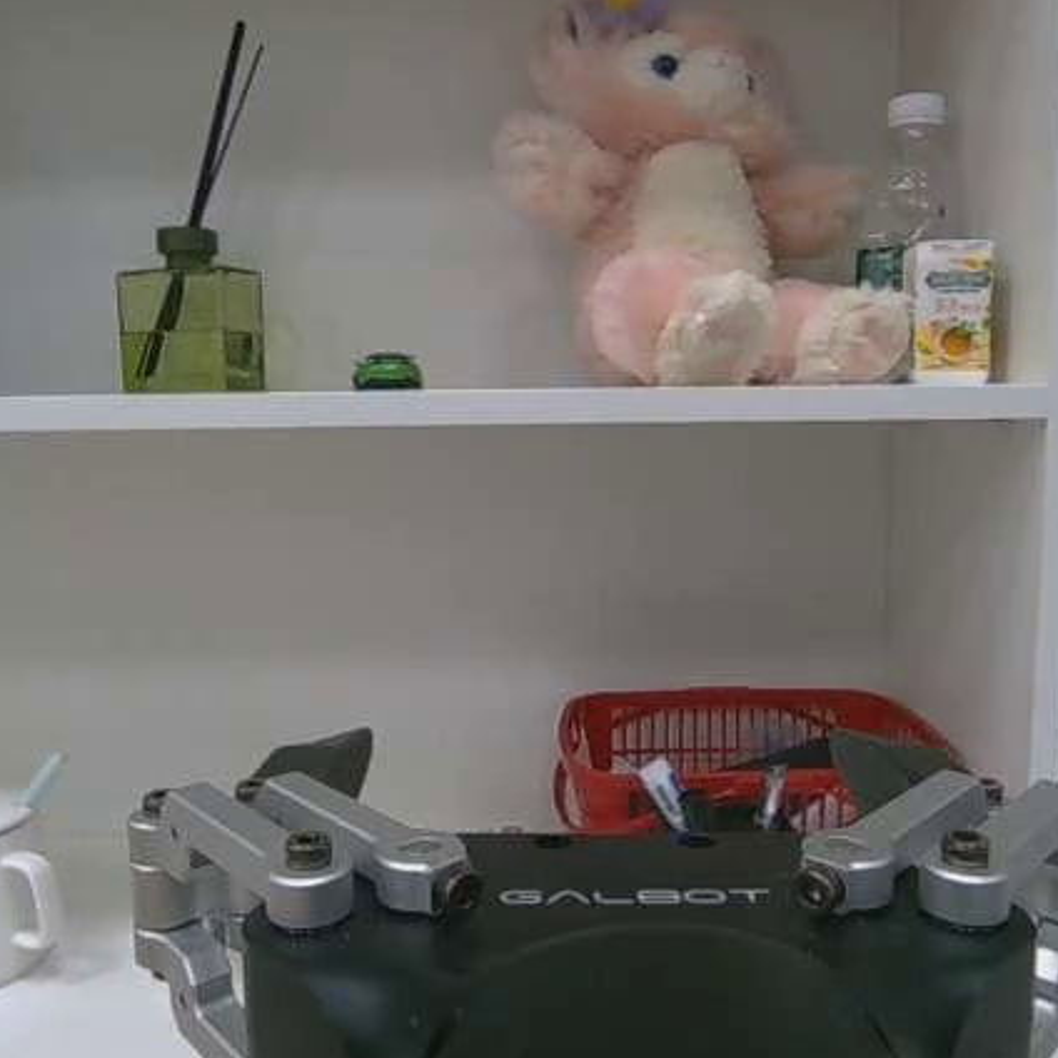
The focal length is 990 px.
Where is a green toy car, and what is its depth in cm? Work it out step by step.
Location: (388, 370)
Endpoints: (355, 371), (420, 371)
Span in the image = 420 - 355 = 65 px
Real span ≈ 3.8 cm
Distance = focal length * real span / span in the image = 990 * 3.8 / 65 = 57.9 cm
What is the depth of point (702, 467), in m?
0.75
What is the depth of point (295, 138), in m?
0.72
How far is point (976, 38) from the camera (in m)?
0.59
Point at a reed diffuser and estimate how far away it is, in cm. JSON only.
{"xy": [190, 305], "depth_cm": 67.8}
